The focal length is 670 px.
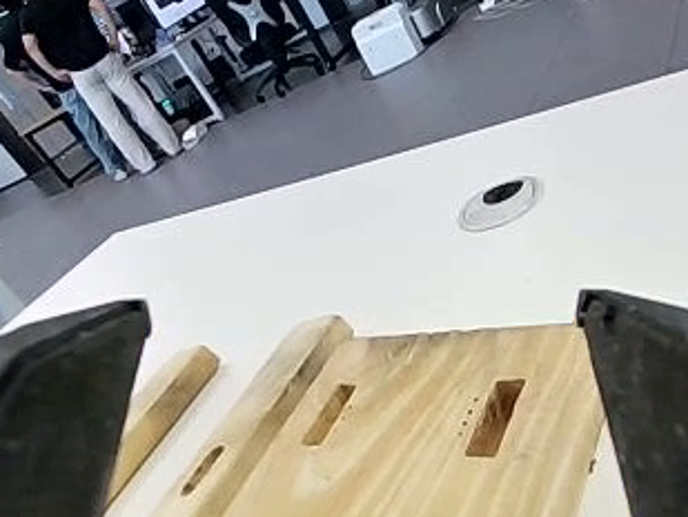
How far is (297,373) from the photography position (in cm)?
32.4

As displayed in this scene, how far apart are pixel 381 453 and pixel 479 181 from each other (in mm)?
260

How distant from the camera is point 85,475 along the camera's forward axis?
81mm

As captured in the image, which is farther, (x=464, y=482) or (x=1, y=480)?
(x=464, y=482)

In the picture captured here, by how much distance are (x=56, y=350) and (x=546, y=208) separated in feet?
1.136

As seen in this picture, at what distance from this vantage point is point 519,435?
0.215m

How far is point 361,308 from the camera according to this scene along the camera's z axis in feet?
1.331

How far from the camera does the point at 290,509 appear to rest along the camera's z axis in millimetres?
249

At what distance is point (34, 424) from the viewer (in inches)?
2.84

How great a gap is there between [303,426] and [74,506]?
21.5cm

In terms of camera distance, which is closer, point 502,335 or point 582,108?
point 502,335

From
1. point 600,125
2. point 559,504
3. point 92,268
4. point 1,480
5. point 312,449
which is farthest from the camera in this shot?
point 92,268

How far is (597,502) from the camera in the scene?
19.9 cm

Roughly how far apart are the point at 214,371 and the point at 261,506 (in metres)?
0.190

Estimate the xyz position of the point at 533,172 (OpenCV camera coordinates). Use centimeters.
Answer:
(12.2, -5.5, 42.6)

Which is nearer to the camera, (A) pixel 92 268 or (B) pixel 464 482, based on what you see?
(B) pixel 464 482

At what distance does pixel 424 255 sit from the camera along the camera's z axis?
42.0 cm

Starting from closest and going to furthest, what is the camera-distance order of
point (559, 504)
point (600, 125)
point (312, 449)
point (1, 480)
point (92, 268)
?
point (1, 480)
point (559, 504)
point (312, 449)
point (600, 125)
point (92, 268)

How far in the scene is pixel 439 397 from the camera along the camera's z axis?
0.819 feet

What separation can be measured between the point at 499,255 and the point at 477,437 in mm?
168

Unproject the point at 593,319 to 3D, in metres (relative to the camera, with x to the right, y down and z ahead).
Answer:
(0.036, 0.009, 0.095)

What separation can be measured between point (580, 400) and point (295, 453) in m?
0.119

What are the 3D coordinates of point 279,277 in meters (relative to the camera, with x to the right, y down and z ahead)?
(-0.048, 0.014, 0.514)
